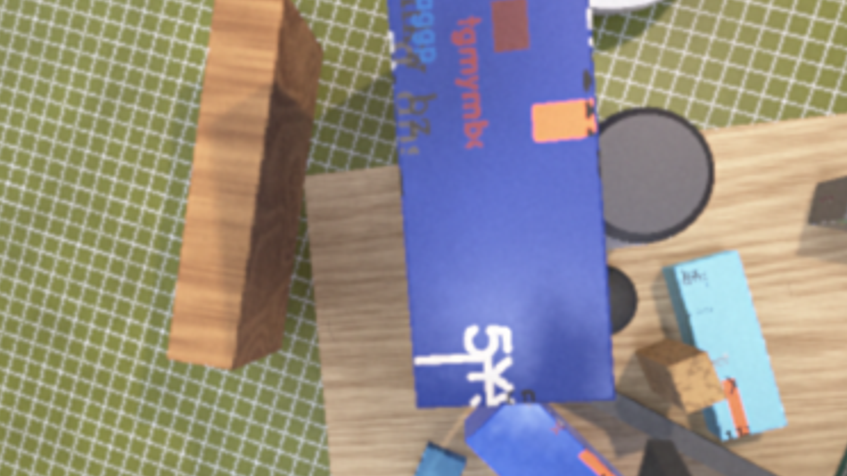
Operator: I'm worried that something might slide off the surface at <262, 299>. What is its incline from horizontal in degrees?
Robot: 90
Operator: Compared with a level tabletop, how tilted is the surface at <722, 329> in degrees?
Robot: 0
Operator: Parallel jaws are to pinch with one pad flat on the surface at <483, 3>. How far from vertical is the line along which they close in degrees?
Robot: 0
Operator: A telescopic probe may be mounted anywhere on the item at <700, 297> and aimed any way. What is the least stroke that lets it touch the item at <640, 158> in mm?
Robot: 27
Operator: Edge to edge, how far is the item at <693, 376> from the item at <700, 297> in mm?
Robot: 4
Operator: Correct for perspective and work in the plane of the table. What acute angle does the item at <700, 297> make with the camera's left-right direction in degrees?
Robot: 74
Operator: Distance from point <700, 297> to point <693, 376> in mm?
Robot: 58
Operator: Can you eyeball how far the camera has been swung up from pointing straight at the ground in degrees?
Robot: 4
